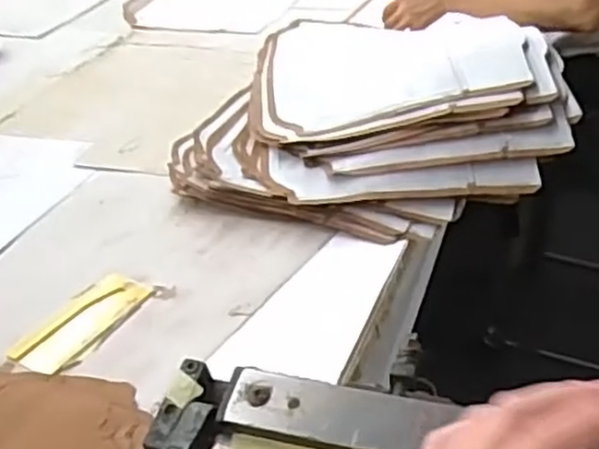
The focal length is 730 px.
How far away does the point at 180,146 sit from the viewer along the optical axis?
937mm

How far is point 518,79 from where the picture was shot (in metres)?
0.837

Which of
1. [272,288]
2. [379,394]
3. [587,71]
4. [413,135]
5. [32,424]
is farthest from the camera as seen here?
[587,71]

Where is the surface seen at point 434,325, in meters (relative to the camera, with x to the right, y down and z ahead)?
(0.294, 0.221, 1.597)

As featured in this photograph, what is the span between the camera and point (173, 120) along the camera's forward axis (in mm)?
1121

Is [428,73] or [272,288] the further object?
[428,73]

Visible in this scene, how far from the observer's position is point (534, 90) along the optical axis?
83.1 centimetres

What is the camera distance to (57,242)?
0.836m

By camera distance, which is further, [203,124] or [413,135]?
[203,124]

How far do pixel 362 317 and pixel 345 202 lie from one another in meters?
0.172

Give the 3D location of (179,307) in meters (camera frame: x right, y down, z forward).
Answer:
(-0.120, 0.083, 0.736)

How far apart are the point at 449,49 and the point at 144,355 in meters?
0.525

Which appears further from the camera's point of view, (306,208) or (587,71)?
(587,71)

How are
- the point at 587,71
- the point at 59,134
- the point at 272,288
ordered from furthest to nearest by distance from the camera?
the point at 587,71
the point at 59,134
the point at 272,288

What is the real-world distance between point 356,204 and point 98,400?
13.67 inches

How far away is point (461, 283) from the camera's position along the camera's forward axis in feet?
5.282

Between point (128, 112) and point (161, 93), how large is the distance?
0.072 meters

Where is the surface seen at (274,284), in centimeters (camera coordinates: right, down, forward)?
(-2.6, 6.2, 75.9)

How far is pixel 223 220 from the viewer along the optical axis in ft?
2.824

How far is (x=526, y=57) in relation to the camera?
0.857 metres

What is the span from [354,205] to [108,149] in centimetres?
42.7

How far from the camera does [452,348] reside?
1621mm

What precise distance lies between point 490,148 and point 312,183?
0.664 ft
